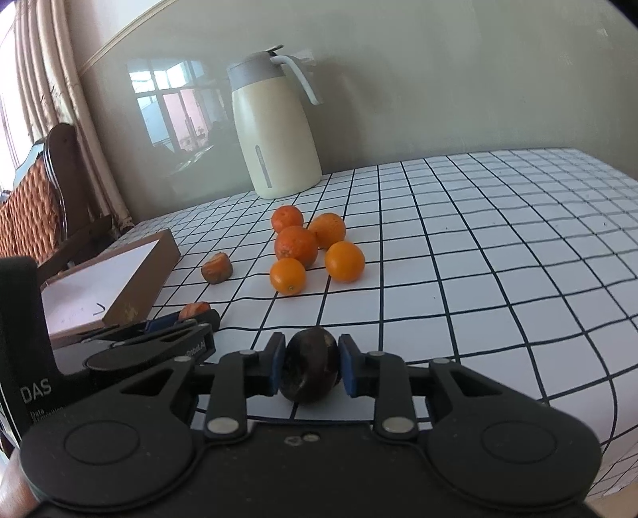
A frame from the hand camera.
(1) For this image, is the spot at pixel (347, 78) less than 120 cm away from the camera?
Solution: yes
